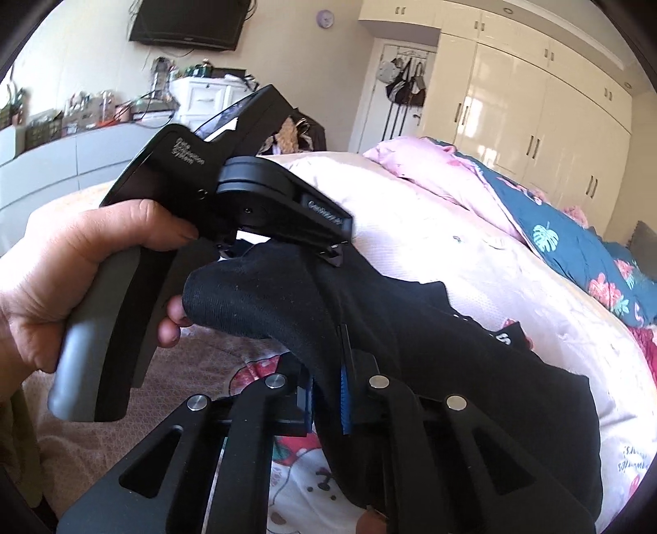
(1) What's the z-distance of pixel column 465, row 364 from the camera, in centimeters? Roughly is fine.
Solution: It's 20 cm away.
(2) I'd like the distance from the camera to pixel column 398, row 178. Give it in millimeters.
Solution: The depth is 1097 mm.
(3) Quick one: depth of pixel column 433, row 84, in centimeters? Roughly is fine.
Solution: Somewhere near 188 cm.
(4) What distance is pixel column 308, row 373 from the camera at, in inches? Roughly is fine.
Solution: Around 3 in.
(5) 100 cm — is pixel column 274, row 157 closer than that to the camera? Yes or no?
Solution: Yes.
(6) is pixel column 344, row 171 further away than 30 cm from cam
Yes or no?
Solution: Yes.
